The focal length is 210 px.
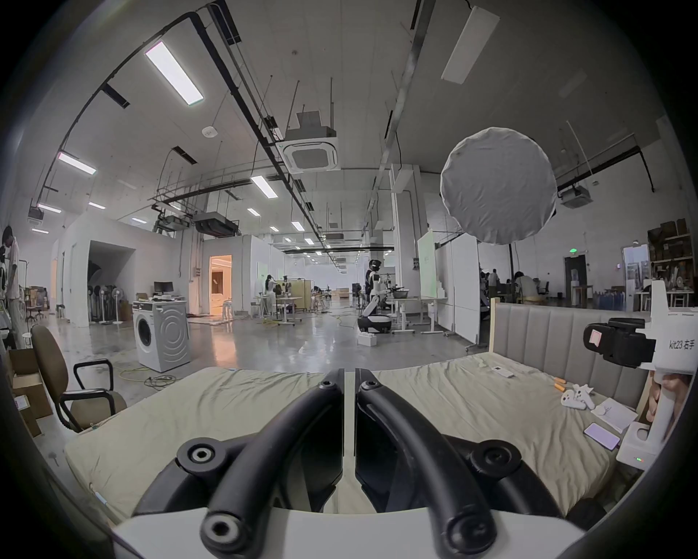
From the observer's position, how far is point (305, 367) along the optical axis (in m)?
2.470

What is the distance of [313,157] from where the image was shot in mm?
3193

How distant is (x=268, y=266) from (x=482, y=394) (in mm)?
7993

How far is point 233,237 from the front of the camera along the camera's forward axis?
22.488 ft

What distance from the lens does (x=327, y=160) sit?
3323 millimetres

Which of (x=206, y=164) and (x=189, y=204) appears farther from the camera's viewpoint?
(x=189, y=204)

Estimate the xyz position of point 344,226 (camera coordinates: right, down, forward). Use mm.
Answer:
(-206, -2244, 8444)

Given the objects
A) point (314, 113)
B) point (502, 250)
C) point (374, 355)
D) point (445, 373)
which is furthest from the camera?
point (502, 250)

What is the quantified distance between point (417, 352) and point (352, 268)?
5407mm

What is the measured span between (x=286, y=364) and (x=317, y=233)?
620.0 centimetres

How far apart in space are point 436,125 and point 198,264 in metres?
8.974

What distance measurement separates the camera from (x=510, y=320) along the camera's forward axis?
1023 millimetres

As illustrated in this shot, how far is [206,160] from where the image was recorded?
486.3cm

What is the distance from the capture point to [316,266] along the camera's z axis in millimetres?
7792

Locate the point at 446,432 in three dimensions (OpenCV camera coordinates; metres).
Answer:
(0.327, 0.514, 0.525)

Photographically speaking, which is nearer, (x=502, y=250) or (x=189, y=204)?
(x=189, y=204)

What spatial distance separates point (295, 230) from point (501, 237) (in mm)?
7758

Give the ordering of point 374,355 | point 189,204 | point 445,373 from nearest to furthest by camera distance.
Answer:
point 445,373 < point 374,355 < point 189,204

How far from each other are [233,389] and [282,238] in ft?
25.284

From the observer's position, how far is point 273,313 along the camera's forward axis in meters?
6.343

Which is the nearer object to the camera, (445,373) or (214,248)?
(445,373)

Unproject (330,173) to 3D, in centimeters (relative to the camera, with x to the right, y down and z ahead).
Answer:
(-66.6, -379.8, 671.6)

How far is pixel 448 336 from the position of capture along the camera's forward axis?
11.702ft
